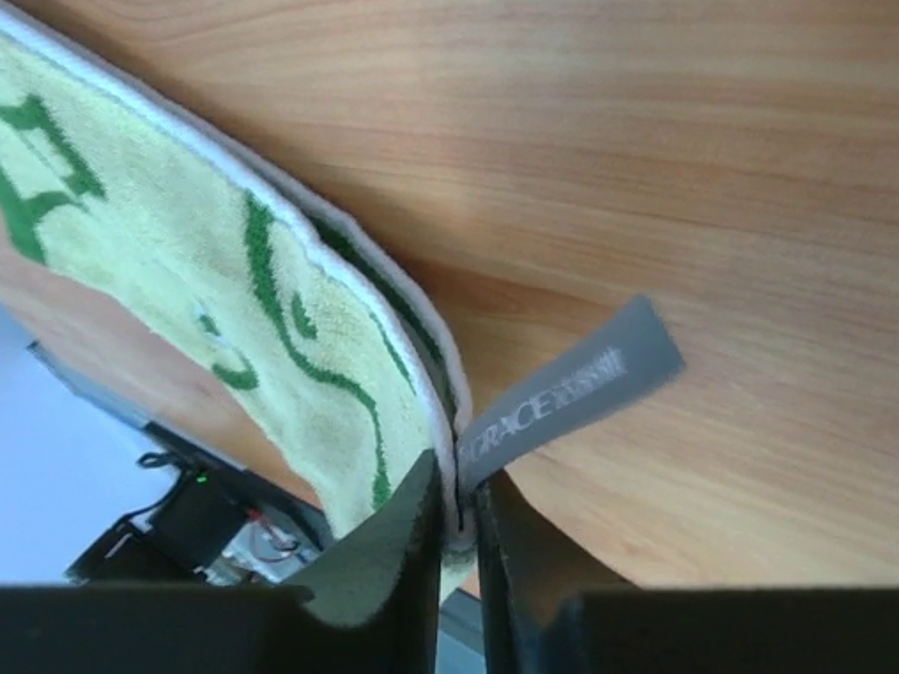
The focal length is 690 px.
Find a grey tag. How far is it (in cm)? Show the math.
Position in the image: (537, 418)
Endpoints: (537, 370), (577, 427)
Size in pixels = √((577 − 537)² + (427 − 370)²) = 70 px
True size ≈ 1.1 cm
Distance from the camera = focal length × true size / size in pixels = 690 × 1.1 / 70 = 10.8 cm
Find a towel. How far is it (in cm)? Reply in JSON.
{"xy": [121, 191], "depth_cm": 19.4}
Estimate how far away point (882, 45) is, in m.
0.077
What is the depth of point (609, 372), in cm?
10.1
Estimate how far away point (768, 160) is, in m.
0.095
